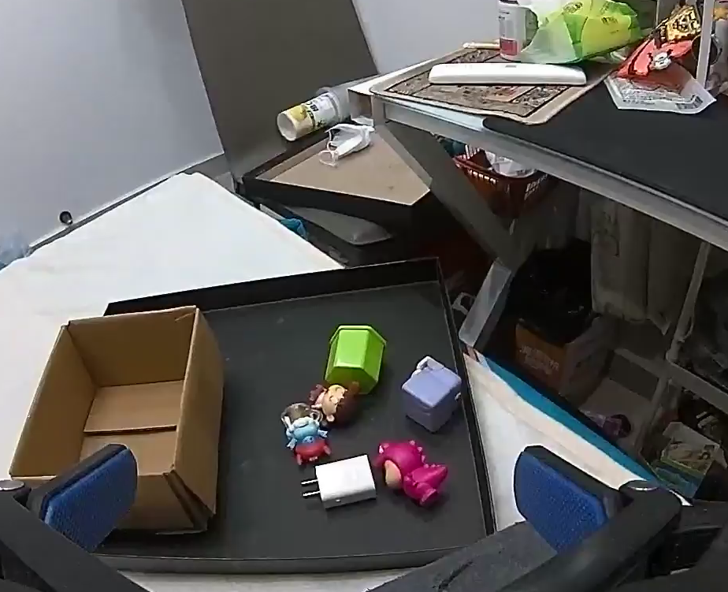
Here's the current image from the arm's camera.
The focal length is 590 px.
**Distance of the spot at pixel x=167, y=443 from the lens? (in inches)**
about 20.9 inches

**depth of the spot at pixel x=169, y=77
(in inches)**
about 70.8 inches

**Can you see whether the spot at pixel x=582, y=179 or the spot at pixel x=322, y=8 is farther from the camera?**
the spot at pixel x=322, y=8

**Which is farther away in this picture, the spot at pixel x=566, y=87 or the spot at pixel x=72, y=186?**
the spot at pixel x=72, y=186

**depth of the spot at pixel x=215, y=489
(in inches)**
about 19.5 inches

